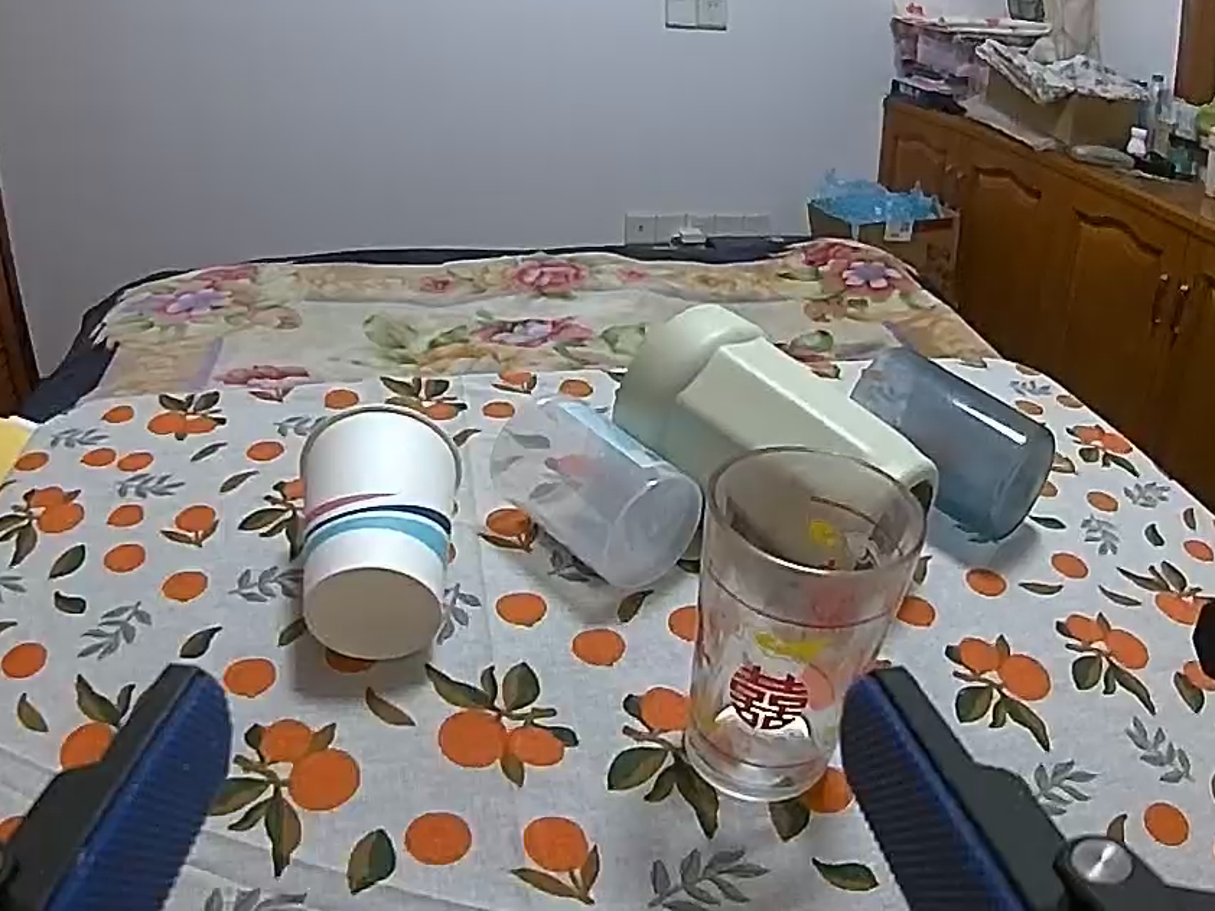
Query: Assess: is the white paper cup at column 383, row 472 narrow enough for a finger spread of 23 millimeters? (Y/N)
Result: N
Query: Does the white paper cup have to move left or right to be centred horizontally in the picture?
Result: Right
